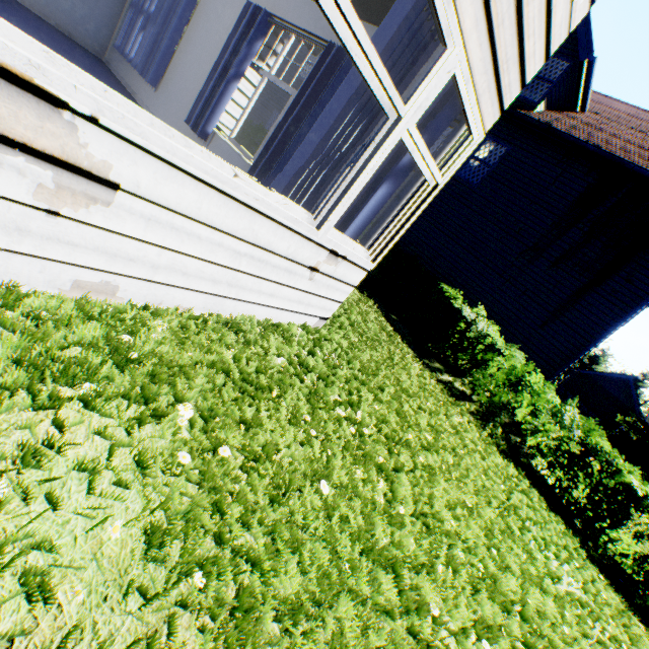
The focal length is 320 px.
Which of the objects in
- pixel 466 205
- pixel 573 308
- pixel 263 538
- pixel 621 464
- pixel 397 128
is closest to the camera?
pixel 263 538

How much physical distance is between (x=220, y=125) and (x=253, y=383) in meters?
6.43

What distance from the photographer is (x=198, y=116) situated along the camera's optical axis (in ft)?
19.3

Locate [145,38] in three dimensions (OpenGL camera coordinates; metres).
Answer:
(-4.09, 6.55, -7.42)

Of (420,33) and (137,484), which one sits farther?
(420,33)

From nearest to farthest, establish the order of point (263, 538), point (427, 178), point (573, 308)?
point (263, 538) → point (427, 178) → point (573, 308)

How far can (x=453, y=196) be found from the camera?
11.9 m

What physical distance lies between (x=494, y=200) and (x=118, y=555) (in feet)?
42.5

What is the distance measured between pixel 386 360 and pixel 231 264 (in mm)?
3221

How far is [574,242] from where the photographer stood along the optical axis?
9766 millimetres

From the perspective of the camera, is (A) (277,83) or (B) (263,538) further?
(A) (277,83)

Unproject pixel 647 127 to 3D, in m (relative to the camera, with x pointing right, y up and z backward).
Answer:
(11.55, 7.06, -11.61)

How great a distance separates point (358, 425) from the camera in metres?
2.79

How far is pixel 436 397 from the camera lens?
226 inches

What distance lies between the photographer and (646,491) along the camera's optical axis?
5.71 meters

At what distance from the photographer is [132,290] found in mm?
2008

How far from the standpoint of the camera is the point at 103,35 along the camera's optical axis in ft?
29.1

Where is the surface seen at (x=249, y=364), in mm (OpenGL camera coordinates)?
(-549, -295, -2391)

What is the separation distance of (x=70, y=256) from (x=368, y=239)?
2.59m

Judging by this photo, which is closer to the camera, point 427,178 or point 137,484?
point 137,484

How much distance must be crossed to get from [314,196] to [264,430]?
2.05m

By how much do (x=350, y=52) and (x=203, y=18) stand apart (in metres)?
7.11

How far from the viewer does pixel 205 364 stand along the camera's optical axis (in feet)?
6.91
